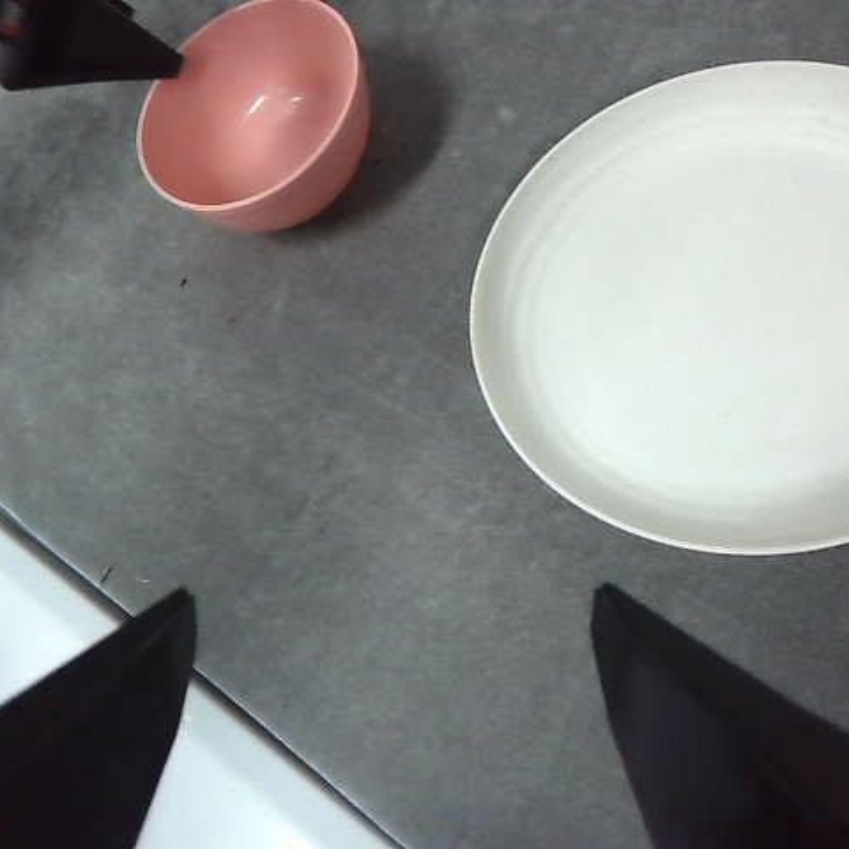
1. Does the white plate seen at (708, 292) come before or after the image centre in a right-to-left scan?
before
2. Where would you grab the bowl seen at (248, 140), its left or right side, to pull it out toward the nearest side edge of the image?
left
